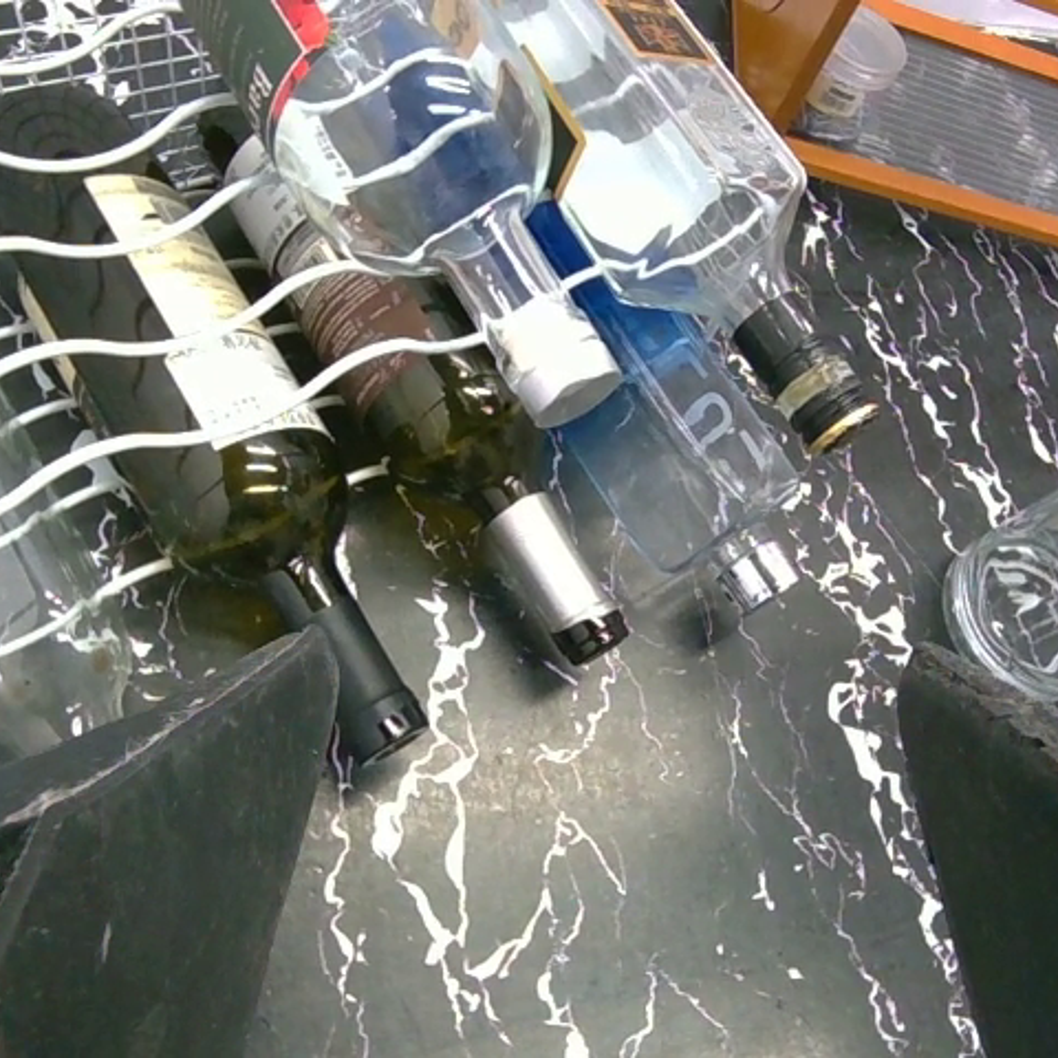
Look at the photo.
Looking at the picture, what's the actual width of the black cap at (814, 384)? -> It measures about 26 millimeters.
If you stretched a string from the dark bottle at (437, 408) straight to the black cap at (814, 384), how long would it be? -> Looks like 150 millimeters.
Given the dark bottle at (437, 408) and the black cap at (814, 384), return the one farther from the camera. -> The dark bottle sits farther back.
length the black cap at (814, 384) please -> I'd say 55 millimeters.
